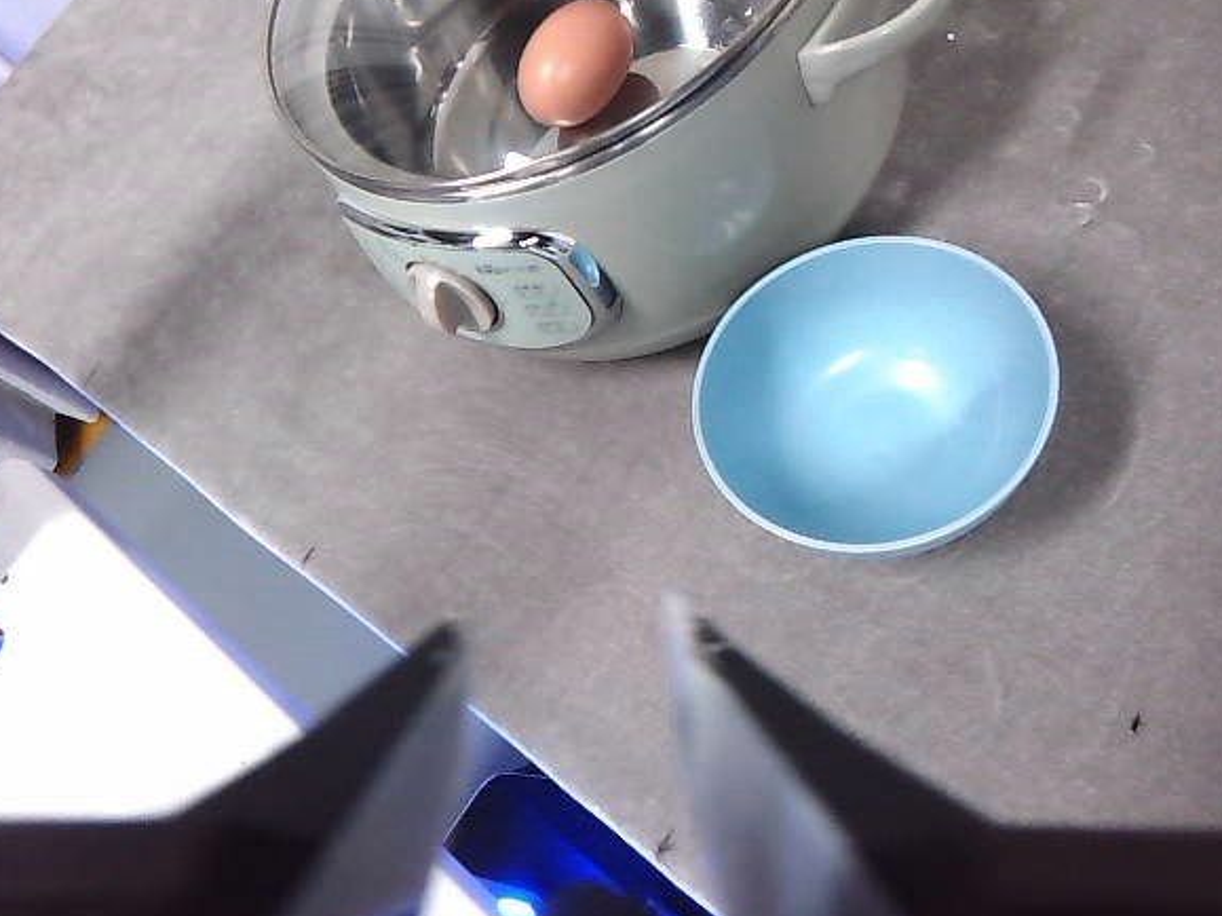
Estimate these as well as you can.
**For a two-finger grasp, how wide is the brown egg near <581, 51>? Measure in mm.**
Something like 57 mm.

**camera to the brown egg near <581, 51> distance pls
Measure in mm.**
Roughly 409 mm.

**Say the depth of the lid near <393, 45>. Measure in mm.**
About 439 mm from the camera.

